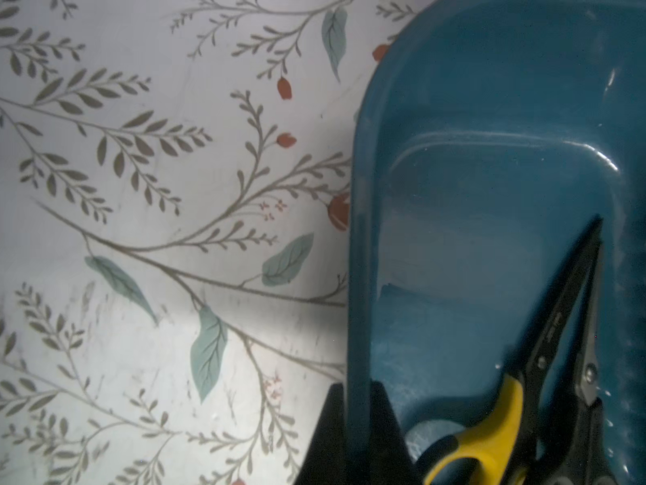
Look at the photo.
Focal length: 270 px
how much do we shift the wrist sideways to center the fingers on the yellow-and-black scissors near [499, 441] 6.7 cm right.
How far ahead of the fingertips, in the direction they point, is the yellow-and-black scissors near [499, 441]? Still 1.0 cm.
